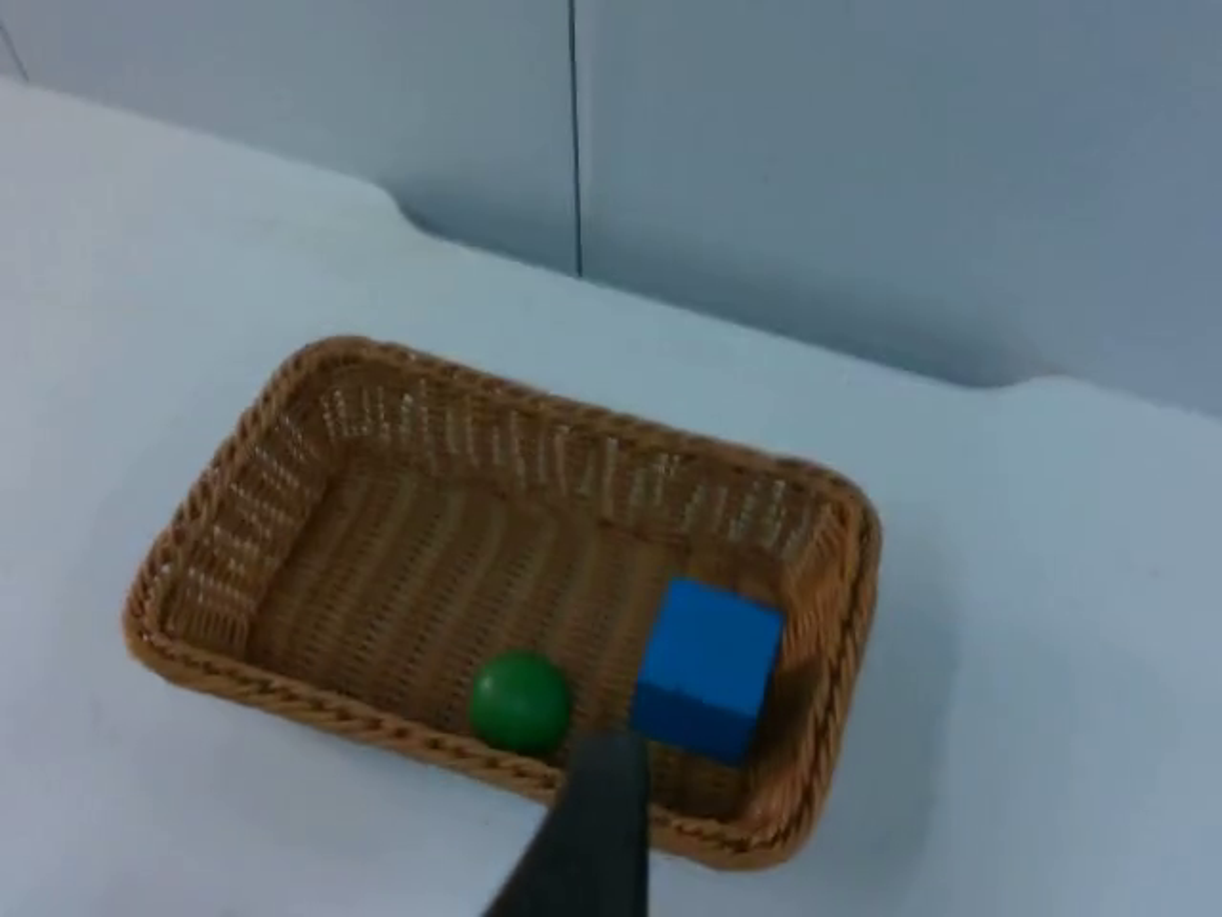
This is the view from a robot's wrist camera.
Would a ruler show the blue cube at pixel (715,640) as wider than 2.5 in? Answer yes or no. no
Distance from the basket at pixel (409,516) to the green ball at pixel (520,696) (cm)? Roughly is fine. Best guess: 13 cm.
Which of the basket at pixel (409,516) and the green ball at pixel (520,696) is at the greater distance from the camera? I think the basket.
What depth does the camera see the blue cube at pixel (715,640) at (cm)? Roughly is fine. It's 47 cm away.
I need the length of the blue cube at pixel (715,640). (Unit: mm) 69 mm end to end.
